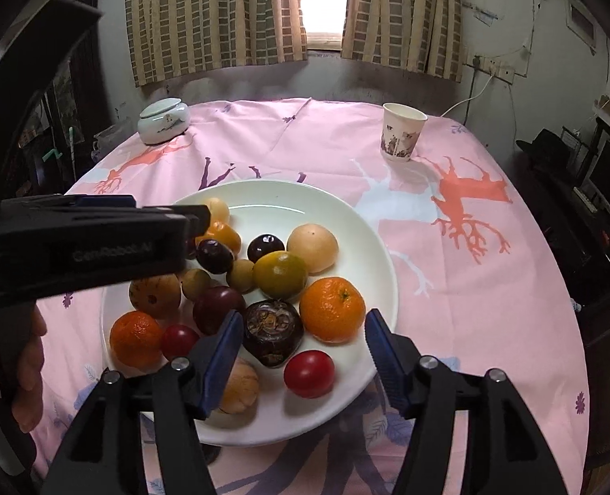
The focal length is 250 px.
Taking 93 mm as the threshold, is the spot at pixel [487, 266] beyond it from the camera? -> yes
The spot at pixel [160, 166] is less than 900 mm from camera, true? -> yes
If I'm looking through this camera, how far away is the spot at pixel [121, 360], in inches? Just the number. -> 5.3
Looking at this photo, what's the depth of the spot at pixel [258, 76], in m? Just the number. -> 0.930
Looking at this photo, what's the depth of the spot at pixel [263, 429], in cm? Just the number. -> 11.7
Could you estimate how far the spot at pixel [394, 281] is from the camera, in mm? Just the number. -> 181
